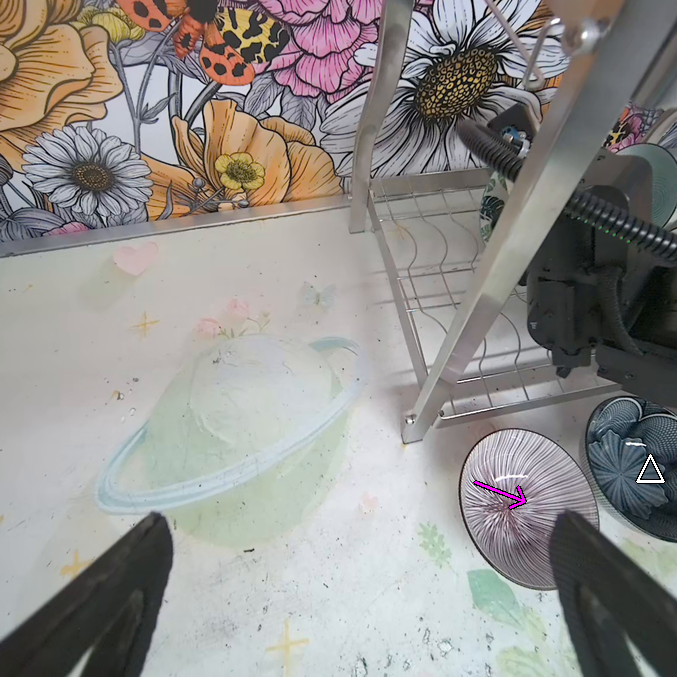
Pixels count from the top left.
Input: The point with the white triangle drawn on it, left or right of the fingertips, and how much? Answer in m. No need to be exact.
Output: Right: 0.28 metres
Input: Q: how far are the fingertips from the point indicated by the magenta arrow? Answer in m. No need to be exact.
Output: 0.32 metres
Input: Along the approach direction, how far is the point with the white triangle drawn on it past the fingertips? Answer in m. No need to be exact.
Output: 0.21 metres
